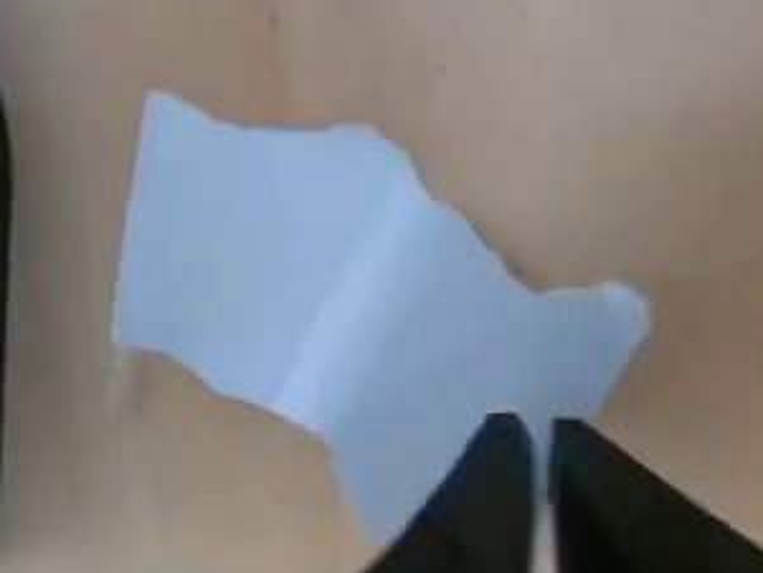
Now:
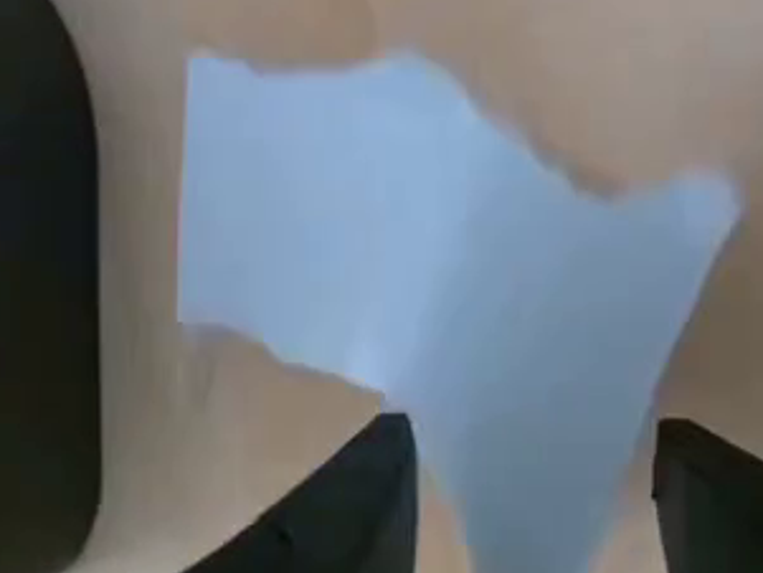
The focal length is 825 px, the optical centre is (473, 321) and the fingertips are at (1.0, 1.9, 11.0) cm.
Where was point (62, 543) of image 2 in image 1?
out of view
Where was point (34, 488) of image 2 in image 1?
out of view
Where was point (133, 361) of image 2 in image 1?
[43, 374]
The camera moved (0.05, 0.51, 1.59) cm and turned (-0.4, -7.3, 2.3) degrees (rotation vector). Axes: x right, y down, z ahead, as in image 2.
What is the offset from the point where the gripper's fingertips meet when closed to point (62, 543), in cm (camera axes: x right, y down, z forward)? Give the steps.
In image 1: out of view, so can't triangulate
Depth by eye ≈ 17.4 cm
Right of the camera = (x - centre x) * depth / focal length = (62 - 473) * 17.4 / 825 = -8.7 cm
Down from the camera = (y - centre y) * depth / focal length = (543 - 321) * 17.4 / 825 = 4.7 cm
From the fingertips = (right, down, depth) - fingertips = (-8.7, 4.7, 17.4) - (1.0, 1.9, 11.0) = (-9.7, 2.8, 6.4) cm
Would closing now pinch that exact spot? no
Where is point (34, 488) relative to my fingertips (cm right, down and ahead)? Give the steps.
In image 1: out of view, so can't triangulate
Depth by eye ≈ 16.0 cm
Right of the camera = (x - centre x) * depth / focal length = (34 - 473) * 16.0 / 825 = -8.5 cm
Down from the camera = (y - centre y) * depth / focal length = (488 - 321) * 16.0 / 825 = 3.2 cm
From the fingertips = (right, down, depth) - fingertips = (-8.5, 3.2, 16.0) - (1.0, 1.9, 11.0) = (-9.5, 1.3, 5.0) cm
Would closing now pinch that exact spot? no
